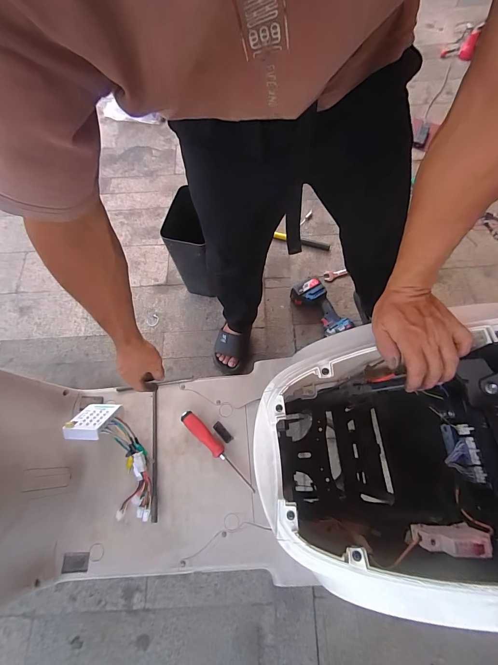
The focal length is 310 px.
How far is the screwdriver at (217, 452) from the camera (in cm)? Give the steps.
Opposite edges: (181, 415), (254, 489)
Real span across the line of sight ≈ 21.8 cm
Apparent span = sqrt((254 - 181)^2 + (489 - 415)^2) = 104 px
Distance from the camera = focal length * real span / apparent span = 310 * 21.8 / 104 = 65.0 cm
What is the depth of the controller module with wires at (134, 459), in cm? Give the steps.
Opposite edges: (81, 410), (149, 518)
Real span across the line of sight ≈ 26.4 cm
Apparent span = sqrt((149 - 81)^2 + (518 - 410)^2) = 128 px
Distance from the camera = focal length * real span / apparent span = 310 * 26.4 / 128 = 63.9 cm
